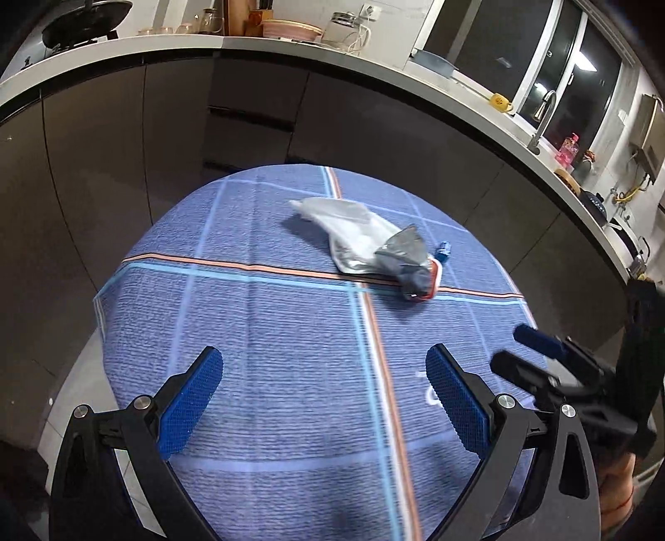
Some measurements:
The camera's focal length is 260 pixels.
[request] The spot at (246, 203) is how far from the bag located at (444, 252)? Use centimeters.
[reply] 26.9 cm.
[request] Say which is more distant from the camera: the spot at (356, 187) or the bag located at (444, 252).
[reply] The spot at (356, 187).
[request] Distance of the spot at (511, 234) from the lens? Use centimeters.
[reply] 77.8 cm.
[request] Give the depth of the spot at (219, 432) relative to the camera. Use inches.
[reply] 5.3 in.
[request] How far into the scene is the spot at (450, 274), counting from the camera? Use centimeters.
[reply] 32.9 cm.
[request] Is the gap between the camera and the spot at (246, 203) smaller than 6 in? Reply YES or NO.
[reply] NO.
